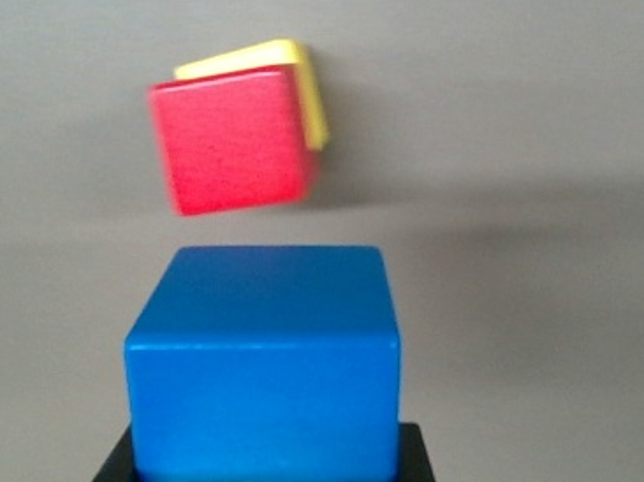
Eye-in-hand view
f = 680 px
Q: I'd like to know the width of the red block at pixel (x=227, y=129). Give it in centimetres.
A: 5.1 centimetres
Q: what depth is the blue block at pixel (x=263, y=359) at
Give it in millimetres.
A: That's 129 millimetres.
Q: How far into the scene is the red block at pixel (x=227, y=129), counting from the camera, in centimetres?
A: I'd estimate 23.6 centimetres.
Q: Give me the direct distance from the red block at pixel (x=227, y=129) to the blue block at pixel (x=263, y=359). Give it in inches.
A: Somewhere around 4.8 inches.
